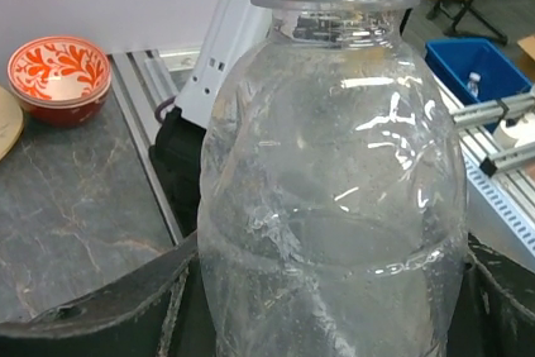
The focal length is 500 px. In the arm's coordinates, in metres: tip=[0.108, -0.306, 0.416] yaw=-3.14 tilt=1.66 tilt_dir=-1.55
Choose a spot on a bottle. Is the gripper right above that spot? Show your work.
Bottle: at (334, 210)
Going straight down, the gripper lands: below the image
Gap right in the image: about -0.011 m
Gap up in the image: about -0.040 m (measured parallel to the ground, though from here the point appears above the landing spot)
Image right, in the arm's axes = (cos(yaw), sin(yaw)) = (cos(-3.14), sin(-3.14)) = (-1.000, -0.002)
Image up, in the arm's axes = (-sin(yaw), cos(yaw)) = (0.002, -1.000)
Move = gap right * image right + gap up * image up = -0.011 * (-1.000, -0.002) + (-0.040) * (0.002, -1.000) = (0.011, 0.040) m
Target = tip + move = (0.108, -0.306) + (0.011, 0.040) = (0.119, -0.266) m
Length of the move = sqrt(0.011^2 + 0.040^2) = 0.041 m
Lined up (within 0.02 m)? 0.041 >= 0.02, so no
